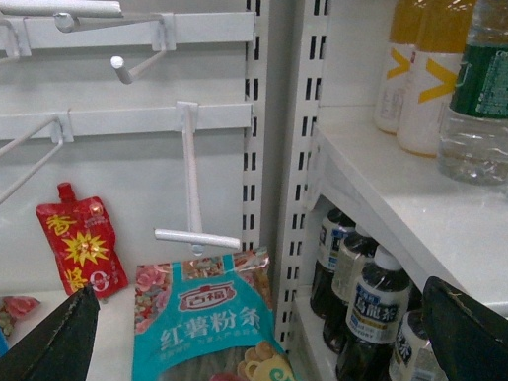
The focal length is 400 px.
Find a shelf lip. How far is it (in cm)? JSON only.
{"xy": [446, 225], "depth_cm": 30.1}
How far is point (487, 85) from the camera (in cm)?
31.7
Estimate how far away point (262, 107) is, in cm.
51.6
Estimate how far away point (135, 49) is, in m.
0.438
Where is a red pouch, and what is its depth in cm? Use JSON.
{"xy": [78, 229], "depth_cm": 54.4}
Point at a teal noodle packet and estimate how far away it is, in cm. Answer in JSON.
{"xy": [214, 378], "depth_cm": 40.8}
